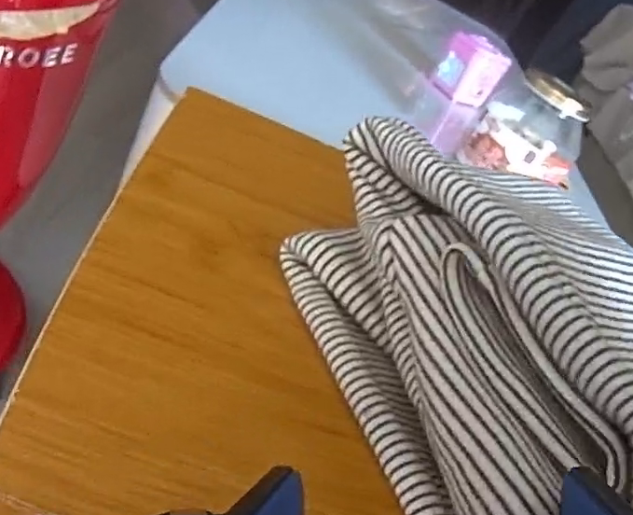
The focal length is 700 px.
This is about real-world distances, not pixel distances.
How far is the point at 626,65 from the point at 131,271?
2.252m

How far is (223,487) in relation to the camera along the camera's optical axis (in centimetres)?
19.0

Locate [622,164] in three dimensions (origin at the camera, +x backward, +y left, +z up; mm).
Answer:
(-1748, -815, 263)

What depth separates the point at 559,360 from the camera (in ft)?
0.571

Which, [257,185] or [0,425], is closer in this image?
[0,425]

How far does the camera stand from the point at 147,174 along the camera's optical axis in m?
0.294

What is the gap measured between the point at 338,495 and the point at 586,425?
0.080 m

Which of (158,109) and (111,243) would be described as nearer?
(111,243)

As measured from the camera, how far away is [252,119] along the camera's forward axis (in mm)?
376

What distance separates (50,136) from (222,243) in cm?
40.8

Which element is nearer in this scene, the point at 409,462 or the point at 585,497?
the point at 585,497

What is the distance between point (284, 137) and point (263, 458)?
0.698ft

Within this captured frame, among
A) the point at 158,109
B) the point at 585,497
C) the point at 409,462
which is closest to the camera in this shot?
the point at 585,497

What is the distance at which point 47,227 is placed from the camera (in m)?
1.073

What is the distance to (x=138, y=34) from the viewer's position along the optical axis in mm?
1810

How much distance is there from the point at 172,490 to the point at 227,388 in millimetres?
46

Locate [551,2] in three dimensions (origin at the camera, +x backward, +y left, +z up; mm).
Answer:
(-2475, -874, 1007)

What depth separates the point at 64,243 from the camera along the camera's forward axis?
3.491 ft

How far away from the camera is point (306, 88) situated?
2.562 feet

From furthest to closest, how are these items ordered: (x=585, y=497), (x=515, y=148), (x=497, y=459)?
(x=515, y=148) → (x=497, y=459) → (x=585, y=497)

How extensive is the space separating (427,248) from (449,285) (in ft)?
0.047

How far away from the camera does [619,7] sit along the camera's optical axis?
7.314ft

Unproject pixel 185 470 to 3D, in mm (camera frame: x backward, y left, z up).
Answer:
(-189, 38, -59)
